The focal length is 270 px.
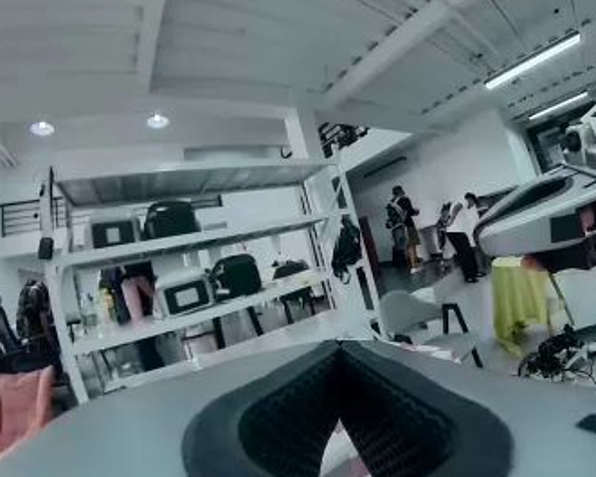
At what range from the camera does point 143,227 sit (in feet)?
5.28

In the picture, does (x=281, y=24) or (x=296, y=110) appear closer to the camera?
(x=281, y=24)

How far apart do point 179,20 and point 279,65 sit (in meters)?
1.02

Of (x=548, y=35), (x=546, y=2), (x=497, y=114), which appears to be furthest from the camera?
(x=497, y=114)

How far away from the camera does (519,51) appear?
2.23 metres

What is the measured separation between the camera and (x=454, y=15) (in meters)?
1.48

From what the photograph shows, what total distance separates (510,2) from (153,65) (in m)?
3.25

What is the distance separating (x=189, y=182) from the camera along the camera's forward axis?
1.85 m

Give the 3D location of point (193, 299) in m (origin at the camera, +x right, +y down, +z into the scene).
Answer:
(-0.593, 0.351, 1.523)

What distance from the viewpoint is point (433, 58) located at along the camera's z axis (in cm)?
240.8

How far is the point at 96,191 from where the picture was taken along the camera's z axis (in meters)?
1.54

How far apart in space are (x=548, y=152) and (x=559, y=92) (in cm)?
127.5

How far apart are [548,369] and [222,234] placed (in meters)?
2.15

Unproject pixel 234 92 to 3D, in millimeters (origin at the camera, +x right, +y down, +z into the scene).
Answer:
(-623, -1347, 2323)

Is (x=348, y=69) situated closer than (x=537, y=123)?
Yes

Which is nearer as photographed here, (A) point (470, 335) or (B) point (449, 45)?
(A) point (470, 335)

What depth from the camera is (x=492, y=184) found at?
158.05 inches

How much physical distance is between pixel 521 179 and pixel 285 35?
4.39m

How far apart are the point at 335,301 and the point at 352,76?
2.29 metres

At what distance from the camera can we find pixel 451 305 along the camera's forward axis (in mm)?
1569

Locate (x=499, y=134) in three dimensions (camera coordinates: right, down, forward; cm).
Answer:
(354.8, -180.9, 377.6)

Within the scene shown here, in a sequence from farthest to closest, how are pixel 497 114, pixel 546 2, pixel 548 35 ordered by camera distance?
pixel 497 114, pixel 548 35, pixel 546 2

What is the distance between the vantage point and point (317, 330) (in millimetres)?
2022
